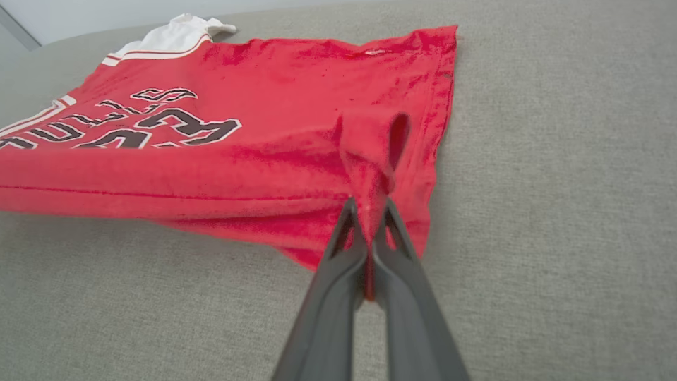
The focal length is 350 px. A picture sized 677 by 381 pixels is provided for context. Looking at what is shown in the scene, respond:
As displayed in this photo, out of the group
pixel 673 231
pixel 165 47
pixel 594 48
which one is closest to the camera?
pixel 673 231

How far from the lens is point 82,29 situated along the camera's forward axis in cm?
83.2

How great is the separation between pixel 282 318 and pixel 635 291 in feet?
0.66

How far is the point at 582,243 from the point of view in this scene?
0.623 feet

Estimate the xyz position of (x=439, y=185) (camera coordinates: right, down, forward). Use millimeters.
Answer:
(69, -4, 230)

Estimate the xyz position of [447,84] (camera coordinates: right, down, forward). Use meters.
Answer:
(0.089, -0.088, 0.275)

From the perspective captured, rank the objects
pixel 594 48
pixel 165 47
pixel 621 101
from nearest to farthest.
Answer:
pixel 621 101 → pixel 594 48 → pixel 165 47

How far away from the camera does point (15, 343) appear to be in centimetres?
26.3

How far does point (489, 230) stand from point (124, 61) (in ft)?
1.50

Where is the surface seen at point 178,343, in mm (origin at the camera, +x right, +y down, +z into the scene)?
(-103, 98, 228)

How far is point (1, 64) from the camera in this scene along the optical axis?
865 millimetres

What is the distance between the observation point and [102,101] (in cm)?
37.1

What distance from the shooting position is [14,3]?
0.82 meters

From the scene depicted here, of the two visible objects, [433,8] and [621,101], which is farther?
[433,8]

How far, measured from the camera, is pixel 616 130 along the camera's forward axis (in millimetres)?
223

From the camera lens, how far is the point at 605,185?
0.20 metres

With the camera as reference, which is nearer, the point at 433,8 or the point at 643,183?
the point at 643,183

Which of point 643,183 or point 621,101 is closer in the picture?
point 643,183

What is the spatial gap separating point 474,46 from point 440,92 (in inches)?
3.02

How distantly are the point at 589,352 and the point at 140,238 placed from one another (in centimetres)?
30.4

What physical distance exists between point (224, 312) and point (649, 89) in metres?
0.35

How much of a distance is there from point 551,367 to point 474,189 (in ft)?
0.36

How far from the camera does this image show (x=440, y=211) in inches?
8.67
